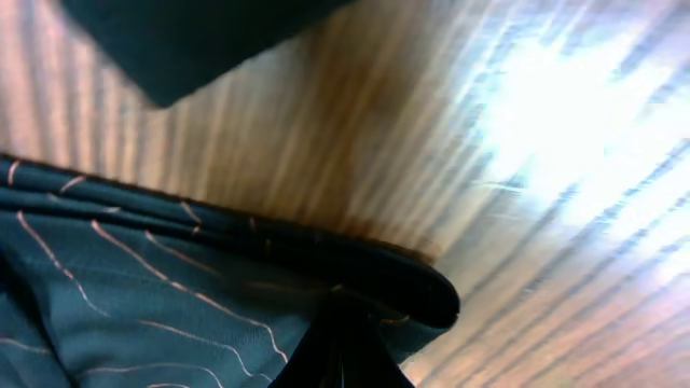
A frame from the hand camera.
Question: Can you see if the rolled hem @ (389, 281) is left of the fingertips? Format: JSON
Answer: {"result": false}

